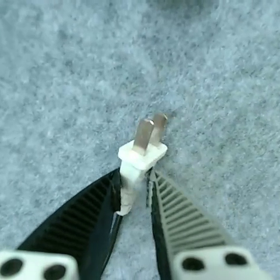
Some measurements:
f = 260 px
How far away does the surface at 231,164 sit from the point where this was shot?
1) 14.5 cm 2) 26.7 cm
1
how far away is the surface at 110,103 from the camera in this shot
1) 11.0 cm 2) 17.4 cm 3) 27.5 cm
1
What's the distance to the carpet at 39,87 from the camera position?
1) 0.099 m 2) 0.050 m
1
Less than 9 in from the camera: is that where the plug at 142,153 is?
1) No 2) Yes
2
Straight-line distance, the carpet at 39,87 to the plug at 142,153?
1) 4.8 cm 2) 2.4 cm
1
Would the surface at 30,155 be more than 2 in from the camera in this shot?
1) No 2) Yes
2
